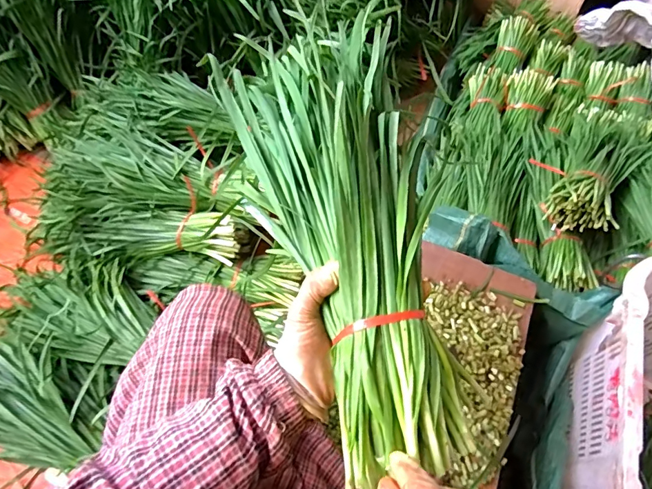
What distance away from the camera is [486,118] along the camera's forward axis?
1035mm

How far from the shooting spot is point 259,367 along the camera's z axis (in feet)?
1.218

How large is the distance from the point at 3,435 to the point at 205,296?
0.624 m

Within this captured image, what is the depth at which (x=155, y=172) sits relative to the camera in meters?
0.921

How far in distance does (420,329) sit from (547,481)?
47.1 centimetres

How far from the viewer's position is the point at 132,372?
0.515m

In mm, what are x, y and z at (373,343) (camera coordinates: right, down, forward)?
(38, 77, 327)

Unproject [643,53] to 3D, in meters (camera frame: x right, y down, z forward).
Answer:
(0.911, -0.545, 1.185)

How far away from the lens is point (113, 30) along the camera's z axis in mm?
1069

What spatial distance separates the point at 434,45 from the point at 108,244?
1044 millimetres

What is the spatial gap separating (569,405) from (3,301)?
1.145 m

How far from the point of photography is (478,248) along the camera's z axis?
790 millimetres

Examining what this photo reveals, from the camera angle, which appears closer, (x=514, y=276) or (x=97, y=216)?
(x=514, y=276)

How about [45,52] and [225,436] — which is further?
[45,52]

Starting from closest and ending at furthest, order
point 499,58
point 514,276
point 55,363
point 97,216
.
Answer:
point 514,276
point 55,363
point 97,216
point 499,58

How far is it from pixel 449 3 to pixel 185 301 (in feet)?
4.018

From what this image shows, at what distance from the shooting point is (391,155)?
1.335 feet

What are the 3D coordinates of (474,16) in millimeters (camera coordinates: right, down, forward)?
(485, -732, 1388)

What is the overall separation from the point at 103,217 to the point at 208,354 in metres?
0.583

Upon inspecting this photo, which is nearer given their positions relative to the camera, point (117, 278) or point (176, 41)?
point (117, 278)

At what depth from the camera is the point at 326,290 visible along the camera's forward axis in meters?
0.360

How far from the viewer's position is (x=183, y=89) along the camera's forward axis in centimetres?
106.0

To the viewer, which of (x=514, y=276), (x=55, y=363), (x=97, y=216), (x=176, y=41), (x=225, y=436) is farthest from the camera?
(x=176, y=41)
